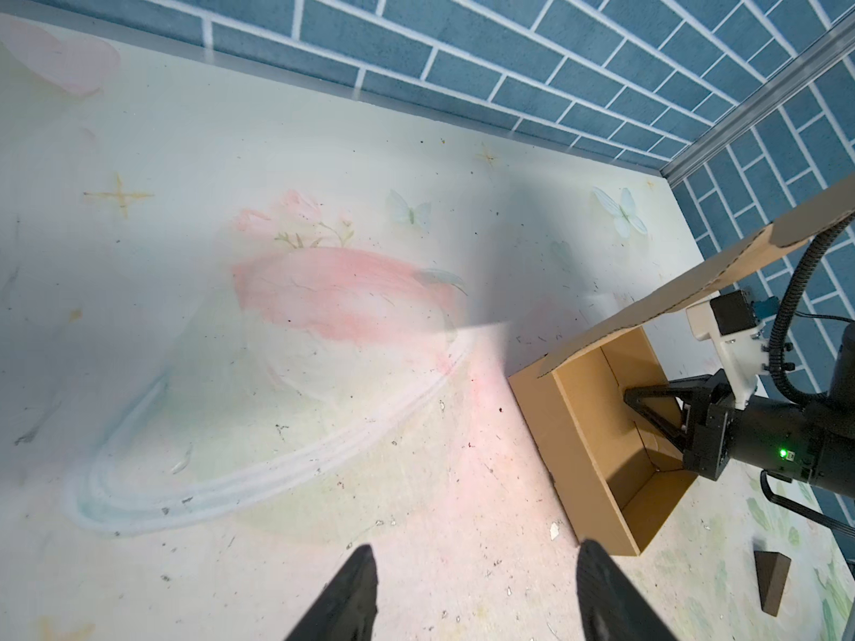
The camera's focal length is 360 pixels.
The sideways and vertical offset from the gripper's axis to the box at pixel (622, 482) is 14 centimetres to the right and 19 centimetres down.
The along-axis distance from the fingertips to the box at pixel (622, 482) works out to 20 centimetres.
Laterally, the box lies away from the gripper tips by 14 centimetres to the right.
